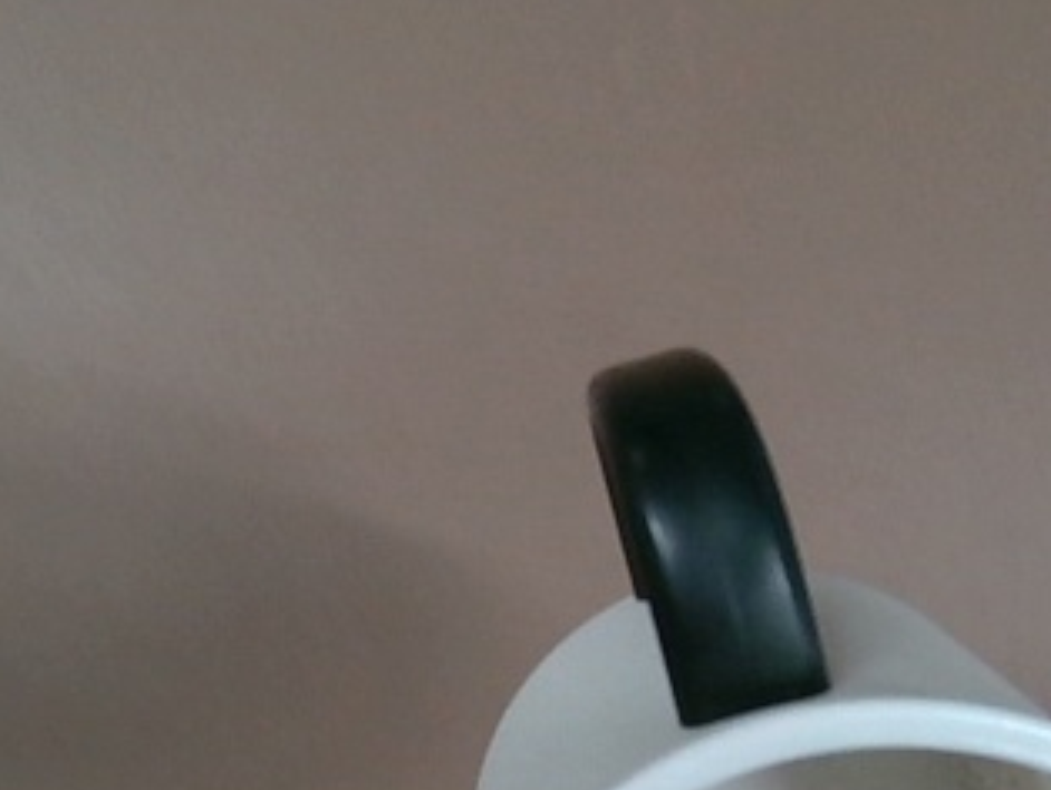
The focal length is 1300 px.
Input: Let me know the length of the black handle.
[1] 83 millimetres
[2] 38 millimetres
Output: [2]
